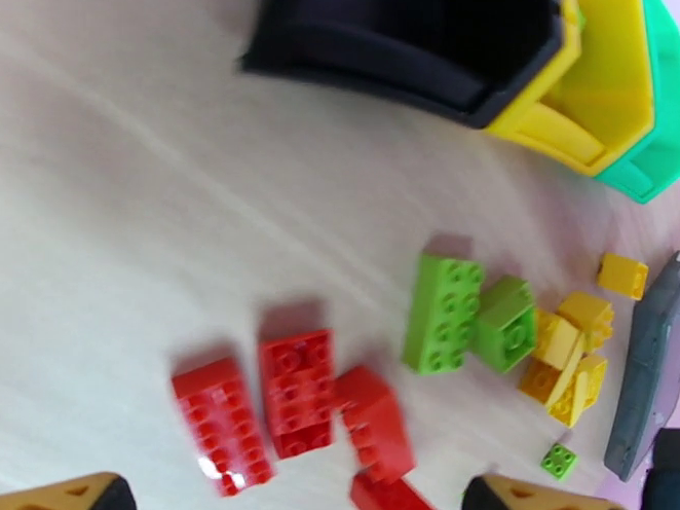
To move the yellow bin at (587, 109) onto the spot where the green lego at (447, 287) is, which way and how far in camera left/right, up/down and forward/back? I need it in mm. Positive means right and up and forward. Format: JSON
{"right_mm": -119, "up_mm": -120, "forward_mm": -6}
Is the green brick at (558, 461) left or right of the fingertips from this viewpoint? Format: JSON
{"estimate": "right"}
The green lego at (447, 287) won't move. To reach it, does the green brick at (558, 461) go up or down in the image? Format: JSON
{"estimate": "up"}
Would the gripper's fingertips pass the green brick at (558, 461) on a forward move of 76 mm? Format: JSON
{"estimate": false}
